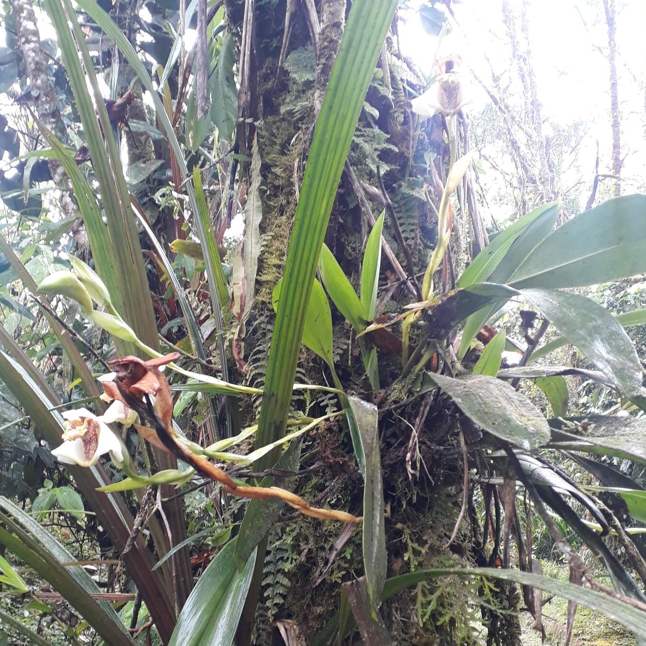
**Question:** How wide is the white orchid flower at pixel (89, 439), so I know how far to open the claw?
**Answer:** 0.044 m

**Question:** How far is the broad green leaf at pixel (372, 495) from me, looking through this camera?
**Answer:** 0.465 m

